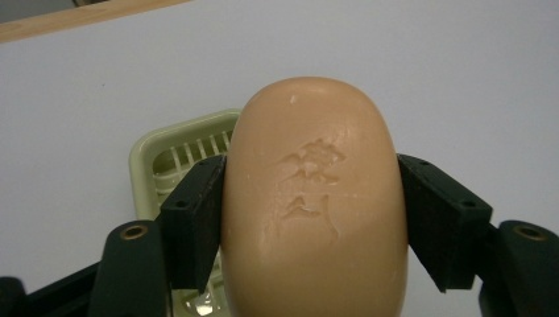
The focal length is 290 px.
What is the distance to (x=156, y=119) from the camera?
0.224m

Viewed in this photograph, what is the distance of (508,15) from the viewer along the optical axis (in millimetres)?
306

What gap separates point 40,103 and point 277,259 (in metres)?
0.259

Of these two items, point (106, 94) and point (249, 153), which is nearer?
point (249, 153)

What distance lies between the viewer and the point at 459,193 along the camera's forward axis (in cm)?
7.1

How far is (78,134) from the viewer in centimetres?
21.5

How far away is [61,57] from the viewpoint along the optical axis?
0.255m

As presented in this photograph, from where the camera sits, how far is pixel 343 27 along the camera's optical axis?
0.943 ft

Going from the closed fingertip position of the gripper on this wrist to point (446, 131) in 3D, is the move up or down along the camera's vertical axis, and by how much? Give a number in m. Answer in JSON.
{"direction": "up", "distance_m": 0.029}

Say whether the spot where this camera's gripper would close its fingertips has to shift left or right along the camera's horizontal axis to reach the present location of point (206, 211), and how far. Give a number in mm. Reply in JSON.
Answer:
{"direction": "left", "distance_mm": 28}

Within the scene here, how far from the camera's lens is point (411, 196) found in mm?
83

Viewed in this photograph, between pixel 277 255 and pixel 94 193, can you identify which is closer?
pixel 277 255

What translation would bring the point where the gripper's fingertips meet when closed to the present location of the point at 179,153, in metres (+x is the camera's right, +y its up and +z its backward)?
(-0.076, 0.011, -0.076)

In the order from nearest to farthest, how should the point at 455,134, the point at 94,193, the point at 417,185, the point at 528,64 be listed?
the point at 417,185
the point at 94,193
the point at 455,134
the point at 528,64

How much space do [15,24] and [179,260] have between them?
376 mm

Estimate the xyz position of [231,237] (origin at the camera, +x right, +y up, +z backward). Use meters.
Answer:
(-0.013, -0.021, -0.076)

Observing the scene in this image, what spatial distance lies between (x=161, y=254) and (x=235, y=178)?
2.9 centimetres

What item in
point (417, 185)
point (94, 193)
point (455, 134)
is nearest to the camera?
point (417, 185)

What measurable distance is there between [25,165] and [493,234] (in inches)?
10.45

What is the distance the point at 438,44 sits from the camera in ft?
0.912

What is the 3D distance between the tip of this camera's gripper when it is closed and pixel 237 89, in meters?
0.151

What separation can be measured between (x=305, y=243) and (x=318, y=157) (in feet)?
0.074

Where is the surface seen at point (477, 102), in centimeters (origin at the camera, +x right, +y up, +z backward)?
(16.8, 4.8, -24.1)

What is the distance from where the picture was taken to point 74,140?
0.696 feet

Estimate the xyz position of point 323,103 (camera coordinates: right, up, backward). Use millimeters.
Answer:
(13, 16, -83)

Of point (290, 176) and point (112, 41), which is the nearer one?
point (290, 176)

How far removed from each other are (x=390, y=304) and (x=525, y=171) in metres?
0.206
